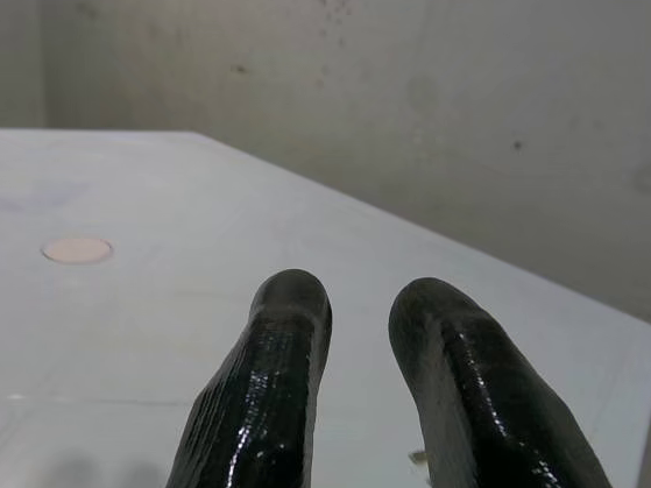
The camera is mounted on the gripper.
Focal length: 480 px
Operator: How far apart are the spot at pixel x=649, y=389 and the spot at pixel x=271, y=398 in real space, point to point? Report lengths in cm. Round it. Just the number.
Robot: 36
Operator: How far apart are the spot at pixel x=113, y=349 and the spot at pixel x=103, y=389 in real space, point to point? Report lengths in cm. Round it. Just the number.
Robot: 3
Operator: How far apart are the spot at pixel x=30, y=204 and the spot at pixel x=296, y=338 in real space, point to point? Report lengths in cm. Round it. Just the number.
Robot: 44
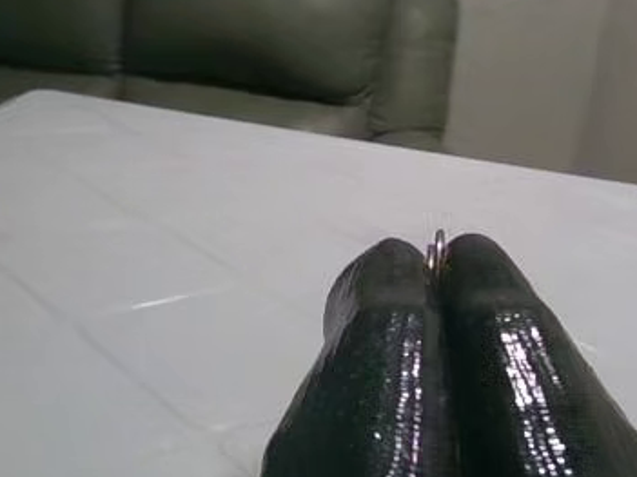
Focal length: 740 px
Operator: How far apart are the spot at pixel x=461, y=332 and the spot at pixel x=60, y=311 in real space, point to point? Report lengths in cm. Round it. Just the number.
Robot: 34
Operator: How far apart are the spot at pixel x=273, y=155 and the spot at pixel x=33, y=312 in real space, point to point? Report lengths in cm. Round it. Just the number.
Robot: 45
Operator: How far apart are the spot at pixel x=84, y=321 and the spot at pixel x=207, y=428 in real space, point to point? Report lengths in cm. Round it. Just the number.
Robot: 10
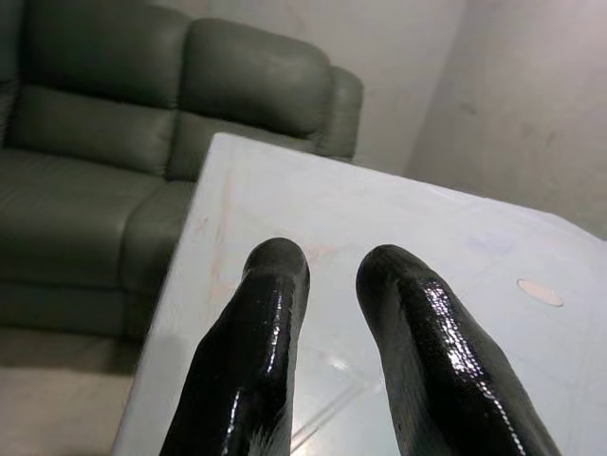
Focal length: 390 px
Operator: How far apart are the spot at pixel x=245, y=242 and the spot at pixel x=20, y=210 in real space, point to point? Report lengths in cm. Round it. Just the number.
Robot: 75
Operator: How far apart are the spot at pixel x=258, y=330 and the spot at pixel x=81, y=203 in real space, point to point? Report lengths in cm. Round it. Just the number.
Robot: 99
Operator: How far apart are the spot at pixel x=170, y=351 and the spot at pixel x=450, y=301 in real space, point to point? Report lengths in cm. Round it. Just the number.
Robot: 19
